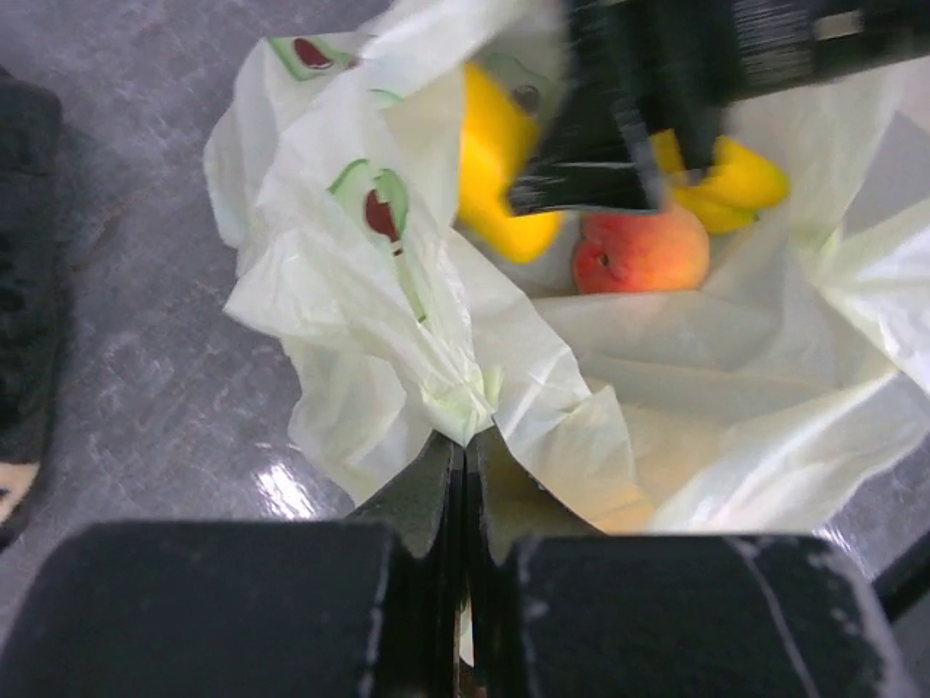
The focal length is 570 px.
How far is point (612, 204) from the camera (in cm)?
24.7
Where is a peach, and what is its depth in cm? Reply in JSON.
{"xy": [628, 253], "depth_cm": 32.1}
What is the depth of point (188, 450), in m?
0.329
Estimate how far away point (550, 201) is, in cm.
26.4
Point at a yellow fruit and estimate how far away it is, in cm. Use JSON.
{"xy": [499, 134], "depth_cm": 27.3}
